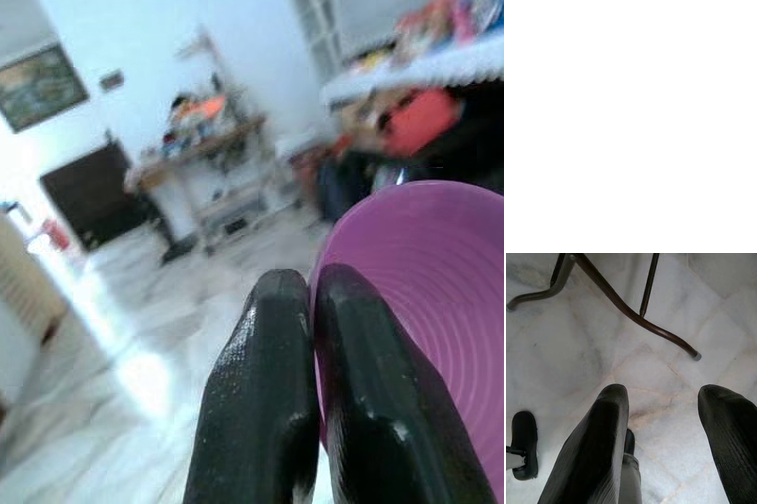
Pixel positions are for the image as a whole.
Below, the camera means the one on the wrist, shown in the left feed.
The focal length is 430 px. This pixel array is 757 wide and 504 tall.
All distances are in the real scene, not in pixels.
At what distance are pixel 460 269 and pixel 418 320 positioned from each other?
2.2 centimetres

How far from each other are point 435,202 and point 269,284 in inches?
2.20

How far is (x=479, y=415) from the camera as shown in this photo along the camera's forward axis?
0.384ft

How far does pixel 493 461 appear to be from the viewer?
106 mm

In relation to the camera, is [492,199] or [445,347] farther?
[445,347]

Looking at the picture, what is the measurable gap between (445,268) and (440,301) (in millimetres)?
11

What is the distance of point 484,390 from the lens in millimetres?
117

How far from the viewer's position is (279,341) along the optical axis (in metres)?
0.066

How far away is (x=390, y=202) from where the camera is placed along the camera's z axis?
0.111 m

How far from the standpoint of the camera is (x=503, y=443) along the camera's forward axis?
0.349ft

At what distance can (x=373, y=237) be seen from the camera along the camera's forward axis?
4.72 inches

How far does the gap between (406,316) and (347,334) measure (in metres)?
0.077

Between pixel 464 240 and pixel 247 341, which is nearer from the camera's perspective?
pixel 247 341

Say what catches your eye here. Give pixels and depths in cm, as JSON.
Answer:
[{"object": "purple bowl", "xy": [485, 358], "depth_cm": 11.9}]

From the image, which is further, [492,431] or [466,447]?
[492,431]

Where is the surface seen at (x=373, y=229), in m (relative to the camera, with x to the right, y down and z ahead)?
(0.034, -0.006, 0.118)

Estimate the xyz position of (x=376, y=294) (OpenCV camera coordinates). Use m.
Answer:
(0.022, 0.008, 0.075)

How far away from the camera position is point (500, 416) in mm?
111
